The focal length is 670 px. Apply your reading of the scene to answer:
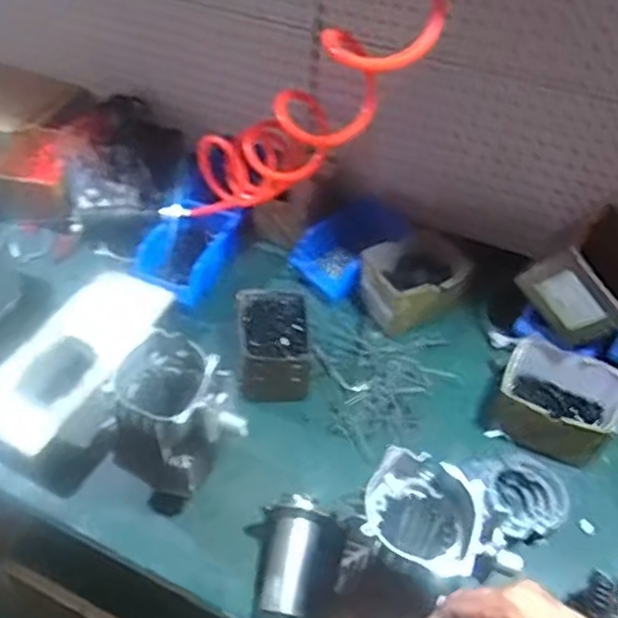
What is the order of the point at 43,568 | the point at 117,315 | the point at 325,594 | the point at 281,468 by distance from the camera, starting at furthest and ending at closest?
1. the point at 43,568
2. the point at 117,315
3. the point at 281,468
4. the point at 325,594

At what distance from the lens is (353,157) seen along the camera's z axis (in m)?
1.191

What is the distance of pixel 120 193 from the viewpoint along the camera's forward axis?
1.209 m

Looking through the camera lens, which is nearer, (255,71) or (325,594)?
(325,594)

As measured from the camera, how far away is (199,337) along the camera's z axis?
1061 millimetres

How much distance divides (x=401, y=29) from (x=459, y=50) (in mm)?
89

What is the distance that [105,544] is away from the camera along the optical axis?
850 millimetres

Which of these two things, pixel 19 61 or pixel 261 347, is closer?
pixel 261 347

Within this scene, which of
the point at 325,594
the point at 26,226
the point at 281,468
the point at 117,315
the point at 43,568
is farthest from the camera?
the point at 43,568

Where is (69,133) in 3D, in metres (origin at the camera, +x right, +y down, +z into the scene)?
(-0.414, -0.302, 1.149)

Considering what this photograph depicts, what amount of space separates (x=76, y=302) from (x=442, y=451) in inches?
22.96

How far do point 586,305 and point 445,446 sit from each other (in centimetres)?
27.1

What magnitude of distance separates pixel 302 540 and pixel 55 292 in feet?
2.058

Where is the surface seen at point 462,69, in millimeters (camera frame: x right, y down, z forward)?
(221, -346, 1004)

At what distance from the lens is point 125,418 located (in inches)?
28.41

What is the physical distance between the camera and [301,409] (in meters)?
0.958

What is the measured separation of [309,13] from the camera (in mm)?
1039

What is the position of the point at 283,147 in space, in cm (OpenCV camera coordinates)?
(-3.9, -23.9, 100.8)

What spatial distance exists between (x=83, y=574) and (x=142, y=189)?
0.798 meters

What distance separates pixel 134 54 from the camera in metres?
1.240

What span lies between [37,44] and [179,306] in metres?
0.710

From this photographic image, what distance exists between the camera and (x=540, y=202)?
3.619ft

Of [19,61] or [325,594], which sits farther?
[19,61]
